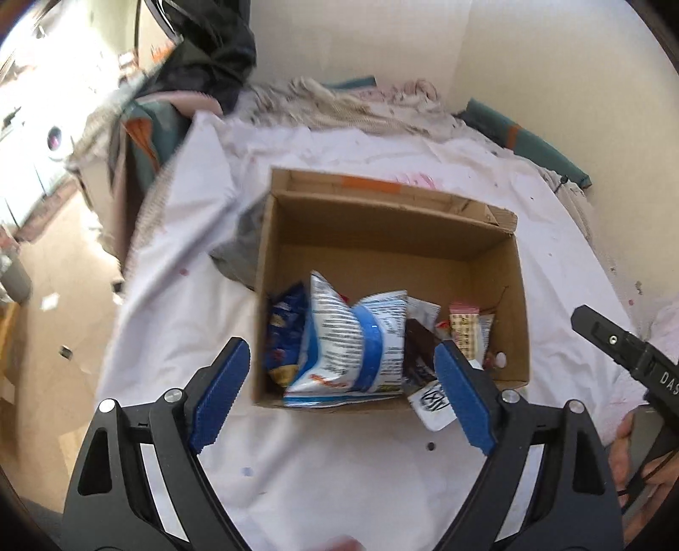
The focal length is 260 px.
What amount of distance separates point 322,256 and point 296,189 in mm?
141

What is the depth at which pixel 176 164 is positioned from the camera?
397 mm

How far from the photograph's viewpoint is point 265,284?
21.6cm

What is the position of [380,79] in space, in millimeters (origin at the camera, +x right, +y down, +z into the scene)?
(261, -1269, 1364)

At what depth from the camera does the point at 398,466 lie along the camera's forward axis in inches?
8.59

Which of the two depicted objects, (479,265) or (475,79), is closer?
(479,265)

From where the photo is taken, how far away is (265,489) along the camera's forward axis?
0.183 meters

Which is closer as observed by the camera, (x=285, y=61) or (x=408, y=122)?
(x=408, y=122)

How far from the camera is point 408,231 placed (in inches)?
11.37

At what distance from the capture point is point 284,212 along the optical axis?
25.4 centimetres

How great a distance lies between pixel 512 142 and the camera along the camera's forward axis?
103.3cm

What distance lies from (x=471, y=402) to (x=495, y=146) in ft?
4.137

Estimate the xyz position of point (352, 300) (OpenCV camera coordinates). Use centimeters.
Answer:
(1.4, 3.5, 31.5)

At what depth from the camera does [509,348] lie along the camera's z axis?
261 millimetres

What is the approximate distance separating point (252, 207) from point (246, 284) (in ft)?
0.501

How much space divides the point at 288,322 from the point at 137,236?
36.5 centimetres

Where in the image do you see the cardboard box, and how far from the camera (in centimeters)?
(515,296), 26.1 centimeters
